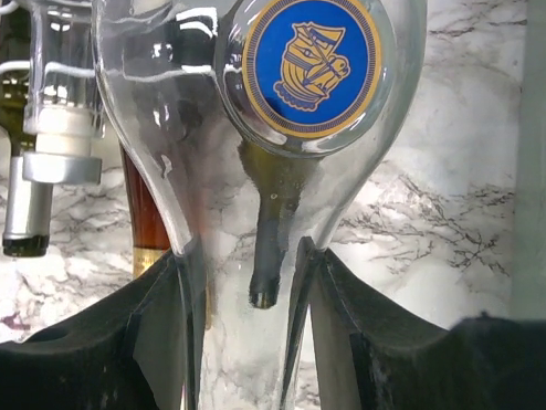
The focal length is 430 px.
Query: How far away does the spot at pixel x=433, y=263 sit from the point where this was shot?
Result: The depth is 30.6 centimetres.
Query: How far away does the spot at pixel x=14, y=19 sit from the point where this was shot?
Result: The depth is 26.6 centimetres.
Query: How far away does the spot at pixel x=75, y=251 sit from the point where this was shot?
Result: The depth is 34.3 centimetres.
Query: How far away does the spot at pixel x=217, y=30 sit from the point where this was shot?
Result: The depth is 8.3 centimetres.
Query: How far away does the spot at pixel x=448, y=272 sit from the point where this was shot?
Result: The depth is 30.4 centimetres.
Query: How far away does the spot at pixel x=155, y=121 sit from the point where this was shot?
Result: The depth is 9.3 centimetres.
